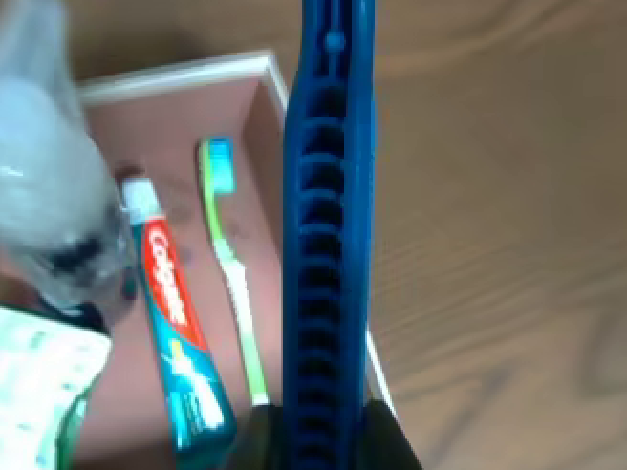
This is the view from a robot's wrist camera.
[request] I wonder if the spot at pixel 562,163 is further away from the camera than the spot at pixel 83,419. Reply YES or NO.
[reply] YES
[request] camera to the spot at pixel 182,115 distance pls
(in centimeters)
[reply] 30.4 centimeters
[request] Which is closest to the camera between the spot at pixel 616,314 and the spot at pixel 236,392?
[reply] the spot at pixel 236,392
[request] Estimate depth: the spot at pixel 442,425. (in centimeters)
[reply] 34.3 centimeters
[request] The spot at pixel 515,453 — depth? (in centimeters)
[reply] 35.0 centimeters
